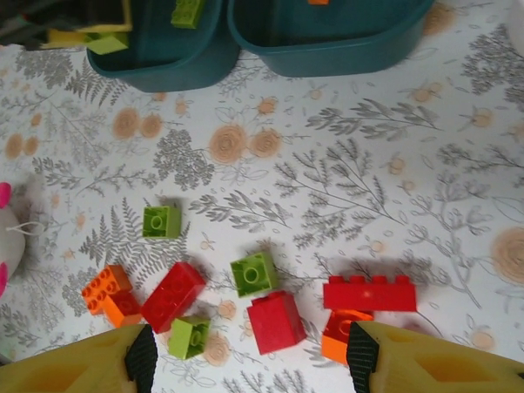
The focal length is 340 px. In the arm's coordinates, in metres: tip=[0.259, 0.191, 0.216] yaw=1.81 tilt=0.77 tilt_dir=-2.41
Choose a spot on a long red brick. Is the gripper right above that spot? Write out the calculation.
Long red brick: pixel (369, 294)
Spot straight below the gripper: (347, 304)
Gap right in the picture ≈ 0.015 m
Gap up in the picture ≈ 0.008 m
Picture right, in the arm's axes = (cos(yaw), sin(yaw)) = (cos(1.81), sin(1.81)) = (-0.237, 0.972)
Picture up, in the arm's axes = (-sin(yaw), cos(yaw)) = (-0.972, -0.237)
Move = gap right × picture right + gap up × picture up = 0.015 × (-0.237, 0.972) + 0.008 × (-0.972, -0.237) = (-0.011, 0.013) m
Target = tip + move = (0.259, 0.191) + (-0.011, 0.013) = (0.248, 0.204) m
Length of the move = √((-0.011)² + 0.013²) = 0.017 m
Lined up (within 0.02 m)? 0.017 < 0.02, so yes
